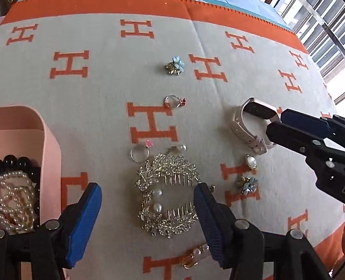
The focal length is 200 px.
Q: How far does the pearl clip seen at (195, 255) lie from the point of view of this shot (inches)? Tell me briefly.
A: About 6.2 inches.
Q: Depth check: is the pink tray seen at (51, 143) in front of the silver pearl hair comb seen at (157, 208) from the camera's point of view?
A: Yep.
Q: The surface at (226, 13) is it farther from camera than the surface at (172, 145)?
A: Yep.
